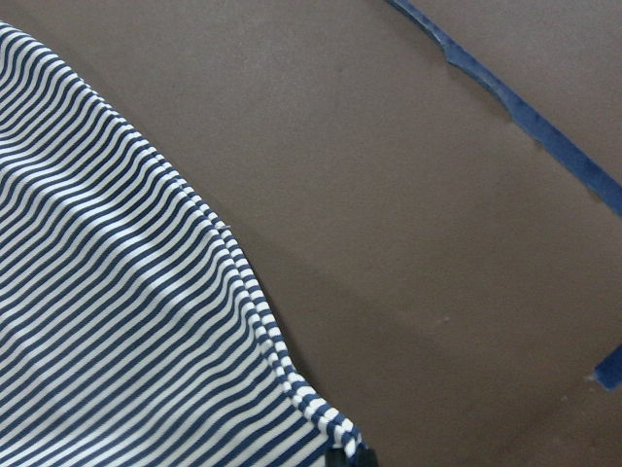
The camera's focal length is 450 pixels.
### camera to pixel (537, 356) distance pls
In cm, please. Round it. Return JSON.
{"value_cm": 19}

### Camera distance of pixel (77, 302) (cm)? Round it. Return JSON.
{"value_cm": 22}

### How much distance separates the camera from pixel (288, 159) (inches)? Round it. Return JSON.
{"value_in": 9}

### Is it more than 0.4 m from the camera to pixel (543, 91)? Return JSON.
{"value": false}

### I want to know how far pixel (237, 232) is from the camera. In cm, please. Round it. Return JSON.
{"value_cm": 22}

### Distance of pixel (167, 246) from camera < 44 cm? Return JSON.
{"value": true}

